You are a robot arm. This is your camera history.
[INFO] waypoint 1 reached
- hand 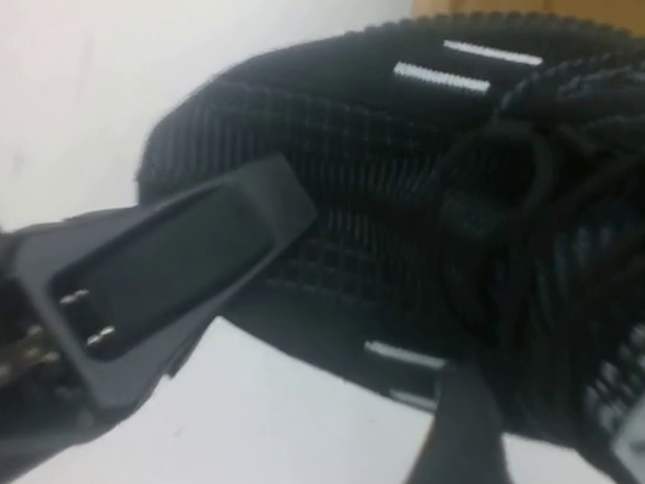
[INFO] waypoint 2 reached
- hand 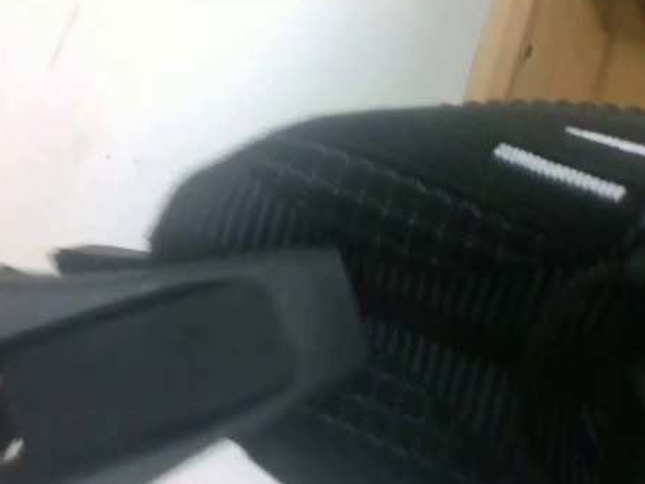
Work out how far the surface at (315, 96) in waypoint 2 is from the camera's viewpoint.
approximately 518 mm
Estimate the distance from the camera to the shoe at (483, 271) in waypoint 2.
approximately 155 mm
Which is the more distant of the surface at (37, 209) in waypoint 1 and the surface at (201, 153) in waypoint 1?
the surface at (37, 209) in waypoint 1
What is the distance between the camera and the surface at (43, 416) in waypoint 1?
approximately 216 mm
